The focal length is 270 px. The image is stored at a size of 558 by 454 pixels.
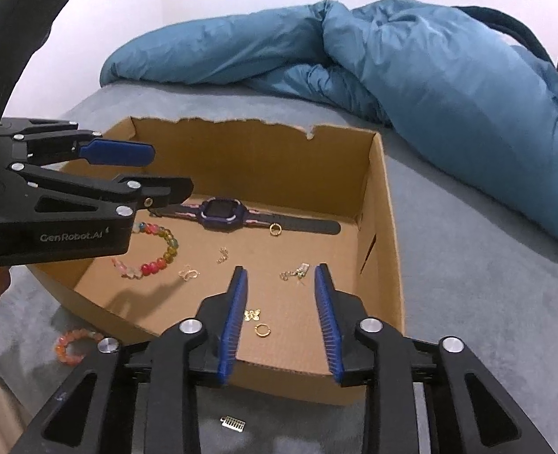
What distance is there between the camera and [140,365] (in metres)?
0.067

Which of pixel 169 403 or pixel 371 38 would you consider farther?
pixel 371 38

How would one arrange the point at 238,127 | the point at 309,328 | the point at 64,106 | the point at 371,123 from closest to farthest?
the point at 309,328, the point at 238,127, the point at 371,123, the point at 64,106

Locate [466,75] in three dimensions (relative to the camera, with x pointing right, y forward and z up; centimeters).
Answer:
(24.3, 25.0, 19.0)

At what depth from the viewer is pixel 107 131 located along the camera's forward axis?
0.258 metres

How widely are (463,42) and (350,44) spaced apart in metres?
0.204

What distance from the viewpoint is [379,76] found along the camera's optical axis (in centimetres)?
35.3

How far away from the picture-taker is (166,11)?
1544 millimetres

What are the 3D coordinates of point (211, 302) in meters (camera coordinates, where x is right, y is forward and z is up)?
(-0.024, 0.094, -0.027)

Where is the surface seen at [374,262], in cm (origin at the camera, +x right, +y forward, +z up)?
(6.5, 17.8, -2.5)

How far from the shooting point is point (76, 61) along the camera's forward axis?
1096 millimetres

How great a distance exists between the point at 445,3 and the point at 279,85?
150.8cm

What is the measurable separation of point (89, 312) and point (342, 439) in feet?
0.665

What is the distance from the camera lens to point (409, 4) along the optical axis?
0.418 m

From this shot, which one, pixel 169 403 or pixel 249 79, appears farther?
pixel 249 79

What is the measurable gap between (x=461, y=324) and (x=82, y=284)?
402mm

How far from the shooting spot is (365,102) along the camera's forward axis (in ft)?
1.661

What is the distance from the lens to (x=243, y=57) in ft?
1.847

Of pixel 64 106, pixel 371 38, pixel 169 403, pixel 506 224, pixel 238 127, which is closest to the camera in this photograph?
pixel 169 403

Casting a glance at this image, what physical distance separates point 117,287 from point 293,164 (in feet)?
0.760

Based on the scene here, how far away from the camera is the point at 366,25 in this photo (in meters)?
0.354

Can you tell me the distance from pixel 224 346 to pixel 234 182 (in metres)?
0.264

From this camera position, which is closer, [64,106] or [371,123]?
[371,123]
